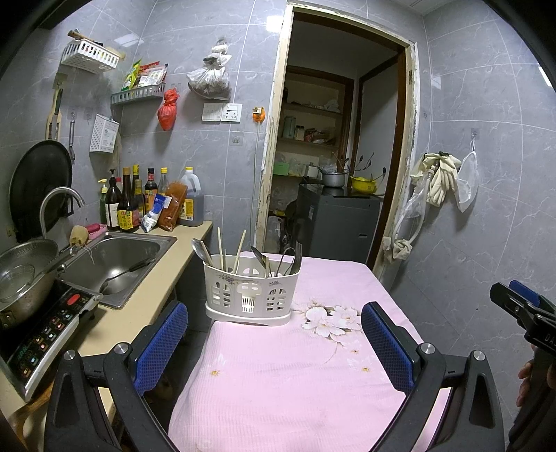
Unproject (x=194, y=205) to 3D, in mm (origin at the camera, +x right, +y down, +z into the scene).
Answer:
(-334, -153, 837)

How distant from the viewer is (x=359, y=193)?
1.459 meters

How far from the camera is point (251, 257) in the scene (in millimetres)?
448

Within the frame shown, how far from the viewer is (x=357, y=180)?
57.55 inches

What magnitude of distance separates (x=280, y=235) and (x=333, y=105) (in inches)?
58.69

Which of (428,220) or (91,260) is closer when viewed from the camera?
(91,260)

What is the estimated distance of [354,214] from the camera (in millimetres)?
1401

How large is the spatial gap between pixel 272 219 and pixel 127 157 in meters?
1.405

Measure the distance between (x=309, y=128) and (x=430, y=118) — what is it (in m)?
1.439

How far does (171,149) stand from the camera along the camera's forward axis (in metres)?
0.825

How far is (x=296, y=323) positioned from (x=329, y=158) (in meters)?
2.097

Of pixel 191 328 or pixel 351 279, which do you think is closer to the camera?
pixel 351 279

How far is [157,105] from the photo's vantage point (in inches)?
28.78

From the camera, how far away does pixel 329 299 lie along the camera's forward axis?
1.765 ft

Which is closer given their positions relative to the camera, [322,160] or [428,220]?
[428,220]

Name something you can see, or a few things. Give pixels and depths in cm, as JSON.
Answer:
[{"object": "white utensil caddy", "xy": [252, 290], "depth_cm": 39.1}, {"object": "sink", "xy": [115, 264], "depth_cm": 68.8}, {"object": "pink-clothed table", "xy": [299, 376], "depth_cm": 31.5}]

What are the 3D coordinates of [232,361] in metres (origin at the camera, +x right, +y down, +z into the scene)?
(-0.075, 0.209, 0.331)

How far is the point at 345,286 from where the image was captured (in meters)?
0.607
